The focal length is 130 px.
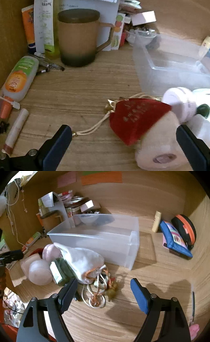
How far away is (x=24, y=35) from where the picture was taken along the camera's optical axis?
232 mm

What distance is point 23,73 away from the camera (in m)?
0.200

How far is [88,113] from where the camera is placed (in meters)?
0.189

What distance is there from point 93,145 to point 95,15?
0.216 meters

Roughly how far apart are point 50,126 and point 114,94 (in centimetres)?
12.1

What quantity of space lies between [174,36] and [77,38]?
0.386m

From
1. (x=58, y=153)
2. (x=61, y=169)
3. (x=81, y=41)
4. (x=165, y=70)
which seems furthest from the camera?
(x=81, y=41)

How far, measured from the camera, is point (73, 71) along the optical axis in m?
0.254

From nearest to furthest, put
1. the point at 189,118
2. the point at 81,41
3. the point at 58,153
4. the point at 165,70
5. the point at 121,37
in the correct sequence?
the point at 58,153 < the point at 189,118 < the point at 165,70 < the point at 81,41 < the point at 121,37

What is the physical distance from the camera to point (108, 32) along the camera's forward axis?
10.48 inches

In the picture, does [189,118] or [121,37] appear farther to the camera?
[121,37]

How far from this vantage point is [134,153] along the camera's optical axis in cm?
14.8

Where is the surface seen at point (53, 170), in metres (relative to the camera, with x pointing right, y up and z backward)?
(-0.038, -0.055, -0.065)

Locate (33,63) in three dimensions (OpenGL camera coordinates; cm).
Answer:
(-14.8, 4.5, -22.5)

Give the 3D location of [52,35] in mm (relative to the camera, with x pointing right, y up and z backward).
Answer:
(-114, 103, -233)

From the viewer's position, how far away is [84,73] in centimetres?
25.4

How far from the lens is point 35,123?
0.545ft

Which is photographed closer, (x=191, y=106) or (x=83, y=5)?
(x=191, y=106)

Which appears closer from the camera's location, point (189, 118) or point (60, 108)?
point (189, 118)

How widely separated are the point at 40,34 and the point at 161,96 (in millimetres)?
293

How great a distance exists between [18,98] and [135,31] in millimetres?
280

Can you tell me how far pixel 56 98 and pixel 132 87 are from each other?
14.4 cm

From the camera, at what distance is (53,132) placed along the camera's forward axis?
0.161 m
